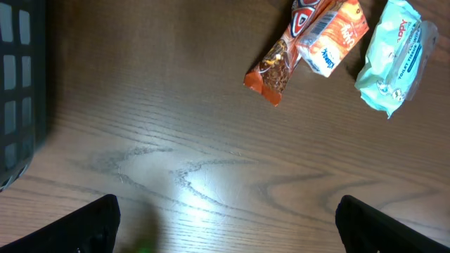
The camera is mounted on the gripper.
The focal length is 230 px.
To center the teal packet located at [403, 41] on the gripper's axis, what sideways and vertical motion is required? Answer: 0.199 metres to the right and 0.047 metres up
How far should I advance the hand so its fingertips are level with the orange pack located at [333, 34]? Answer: 0.181 metres
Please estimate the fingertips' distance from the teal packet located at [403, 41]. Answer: 0.286 metres
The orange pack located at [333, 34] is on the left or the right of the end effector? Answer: right
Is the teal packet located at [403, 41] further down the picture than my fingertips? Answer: no
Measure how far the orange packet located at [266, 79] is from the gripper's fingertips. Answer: 0.184 metres
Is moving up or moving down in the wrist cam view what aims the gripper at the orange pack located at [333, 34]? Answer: up
